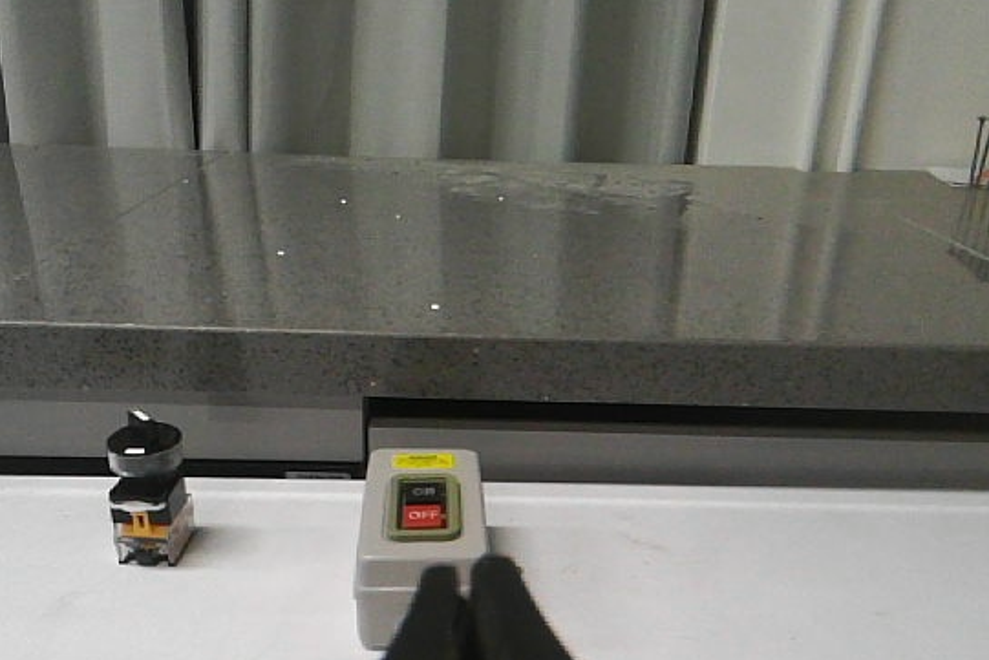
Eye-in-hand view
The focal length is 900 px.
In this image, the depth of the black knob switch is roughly 17.2 inches.
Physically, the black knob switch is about 3.0 inches in length.
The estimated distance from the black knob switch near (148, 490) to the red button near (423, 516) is 5.4 inches.
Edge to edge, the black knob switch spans 1.4 inches.
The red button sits 16.0 inches from the camera.
